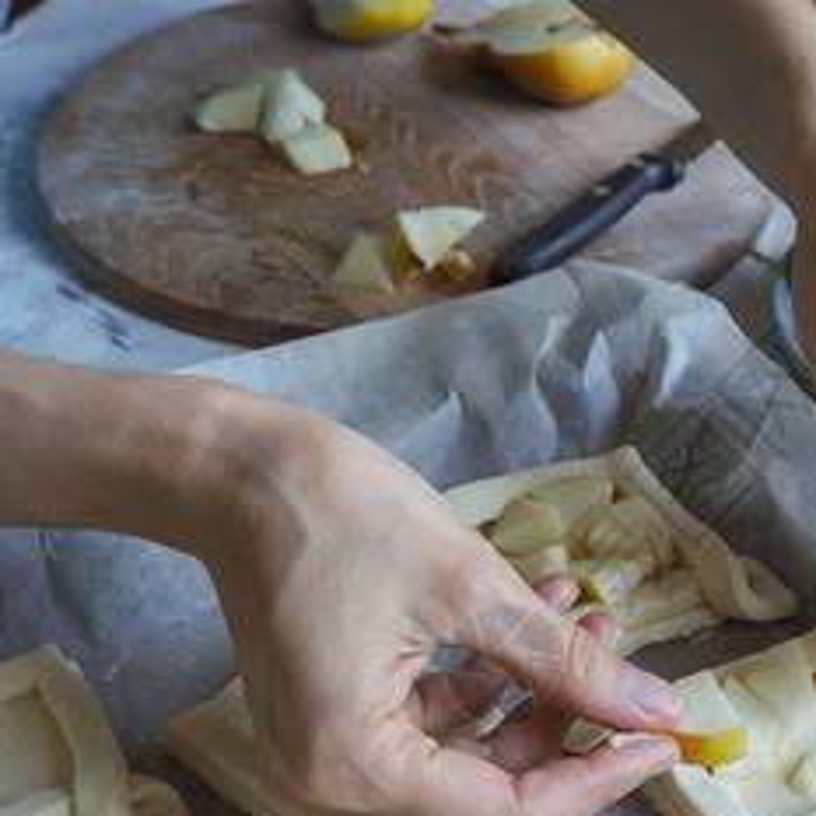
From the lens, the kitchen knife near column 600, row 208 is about 99.1 cm away.
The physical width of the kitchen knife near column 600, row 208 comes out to 1.8 cm.
